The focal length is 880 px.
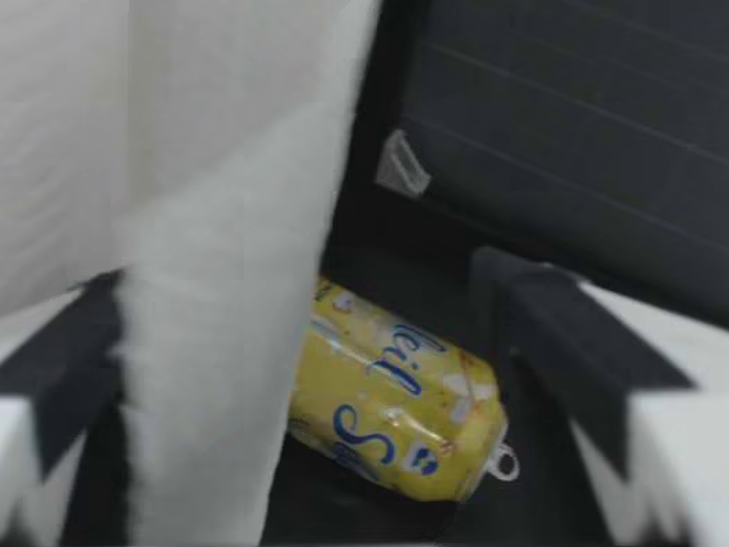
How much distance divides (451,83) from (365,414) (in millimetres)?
215

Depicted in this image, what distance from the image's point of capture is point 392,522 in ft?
1.241

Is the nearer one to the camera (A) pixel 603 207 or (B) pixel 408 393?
(B) pixel 408 393

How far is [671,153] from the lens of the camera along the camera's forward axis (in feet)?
1.533

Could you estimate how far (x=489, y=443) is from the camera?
1.179 ft

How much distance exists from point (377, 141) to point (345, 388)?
0.682 ft

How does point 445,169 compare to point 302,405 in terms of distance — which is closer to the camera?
point 302,405

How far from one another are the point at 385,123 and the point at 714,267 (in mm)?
203

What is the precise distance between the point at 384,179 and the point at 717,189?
0.609 feet

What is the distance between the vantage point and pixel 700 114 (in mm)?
446

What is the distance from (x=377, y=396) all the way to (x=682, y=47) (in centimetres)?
22.6

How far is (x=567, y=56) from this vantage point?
457 millimetres

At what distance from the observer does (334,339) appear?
37.2 cm

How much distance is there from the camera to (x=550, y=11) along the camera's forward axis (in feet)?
1.462

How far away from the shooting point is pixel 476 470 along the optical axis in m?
0.363

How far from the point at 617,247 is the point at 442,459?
0.216m

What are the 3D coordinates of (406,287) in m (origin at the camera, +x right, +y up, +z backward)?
(0.024, -0.008, -0.499)

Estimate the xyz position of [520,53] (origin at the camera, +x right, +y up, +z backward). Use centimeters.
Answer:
(8.2, 11.6, -46.6)

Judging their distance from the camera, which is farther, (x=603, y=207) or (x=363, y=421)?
(x=603, y=207)

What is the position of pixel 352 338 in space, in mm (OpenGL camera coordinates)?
(-5, -28, -374)

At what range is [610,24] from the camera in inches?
17.20
